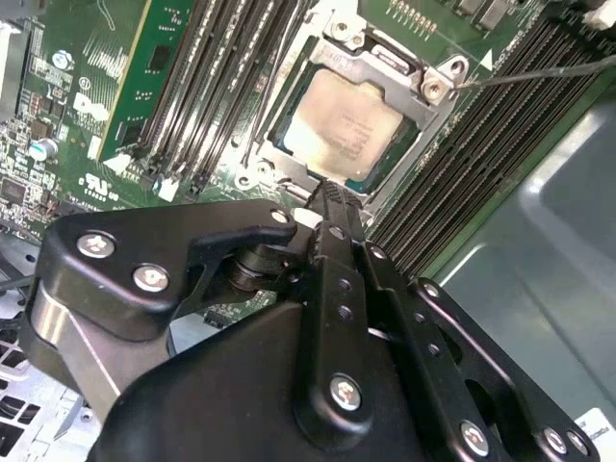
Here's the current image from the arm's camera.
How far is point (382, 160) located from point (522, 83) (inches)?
Approx. 2.6 inches.
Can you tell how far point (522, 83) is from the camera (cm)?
Approx. 16.1 centimeters.
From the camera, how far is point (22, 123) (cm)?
Approx. 17.8 centimeters.
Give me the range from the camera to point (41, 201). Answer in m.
Approx. 0.196 meters.
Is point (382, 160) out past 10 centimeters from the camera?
Yes.
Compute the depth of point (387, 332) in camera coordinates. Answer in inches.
Approx. 3.7 inches.
